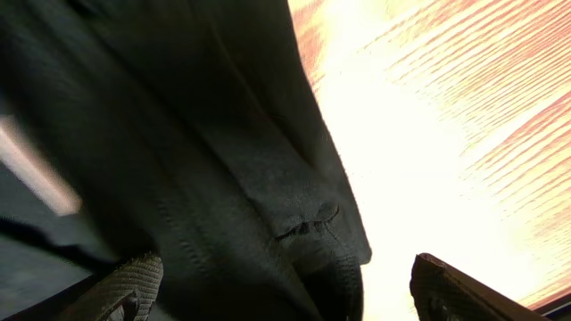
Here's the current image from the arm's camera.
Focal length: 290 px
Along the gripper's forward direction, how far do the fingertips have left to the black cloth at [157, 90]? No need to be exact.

Around 6 cm forward.

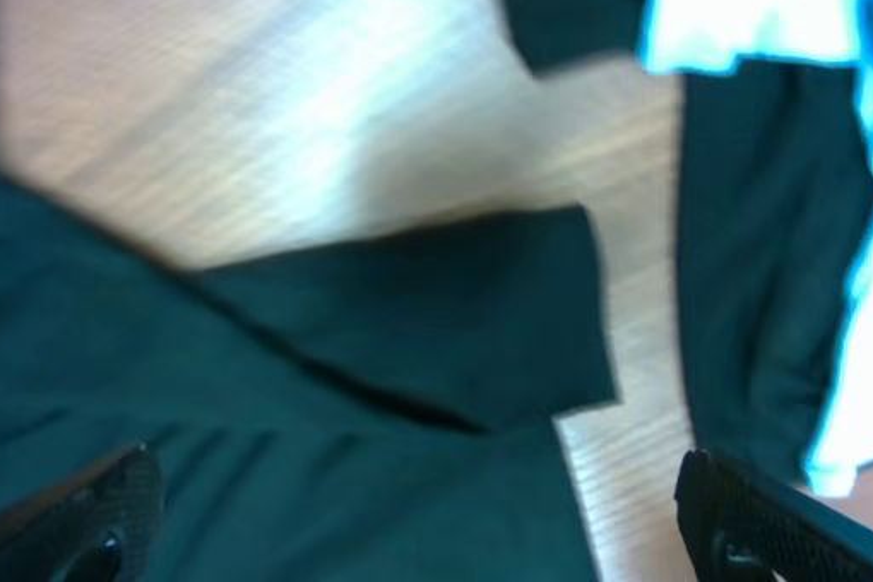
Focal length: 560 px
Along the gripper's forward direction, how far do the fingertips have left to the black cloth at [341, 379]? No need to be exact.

Around 19 cm forward.

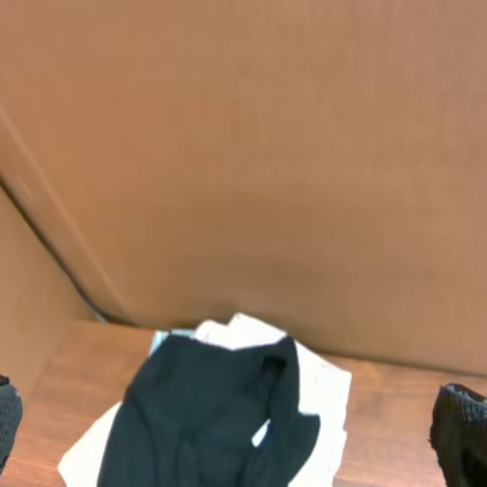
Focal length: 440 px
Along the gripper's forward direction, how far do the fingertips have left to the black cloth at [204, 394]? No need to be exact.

Around 30 cm forward.

